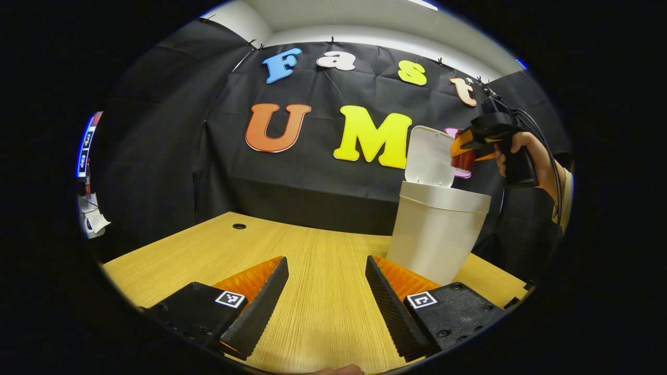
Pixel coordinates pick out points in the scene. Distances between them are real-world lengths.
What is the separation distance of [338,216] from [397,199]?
0.871ft

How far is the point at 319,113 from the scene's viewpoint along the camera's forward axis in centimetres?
65.2

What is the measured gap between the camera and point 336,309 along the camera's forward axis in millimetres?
226

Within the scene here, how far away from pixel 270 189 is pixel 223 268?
0.426 m

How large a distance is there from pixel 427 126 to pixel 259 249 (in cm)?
89.6

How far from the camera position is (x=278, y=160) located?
643mm

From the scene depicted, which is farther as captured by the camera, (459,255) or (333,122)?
(333,122)

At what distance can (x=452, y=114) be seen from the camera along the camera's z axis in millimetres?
663

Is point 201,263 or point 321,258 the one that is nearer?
point 201,263

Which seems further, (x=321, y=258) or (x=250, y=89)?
(x=250, y=89)

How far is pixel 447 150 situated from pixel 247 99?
0.855 metres

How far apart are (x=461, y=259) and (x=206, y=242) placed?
2.145ft

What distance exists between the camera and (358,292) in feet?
0.932

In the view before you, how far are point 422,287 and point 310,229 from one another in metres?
0.575

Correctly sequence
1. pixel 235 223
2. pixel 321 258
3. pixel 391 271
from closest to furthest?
pixel 391 271
pixel 321 258
pixel 235 223

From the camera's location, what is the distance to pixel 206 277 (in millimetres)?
215

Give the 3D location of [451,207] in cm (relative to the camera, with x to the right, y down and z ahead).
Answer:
(21.5, 3.4, 24.3)

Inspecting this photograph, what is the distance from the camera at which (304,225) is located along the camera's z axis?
66.9 cm

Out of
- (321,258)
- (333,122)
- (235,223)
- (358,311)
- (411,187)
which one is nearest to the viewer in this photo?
(358,311)

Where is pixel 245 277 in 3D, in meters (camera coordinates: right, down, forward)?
(-0.063, 0.073, 0.095)

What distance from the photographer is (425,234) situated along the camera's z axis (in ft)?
0.856

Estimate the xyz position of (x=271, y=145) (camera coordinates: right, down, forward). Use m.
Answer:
(-0.251, -0.215, 0.637)

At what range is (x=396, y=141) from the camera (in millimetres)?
671
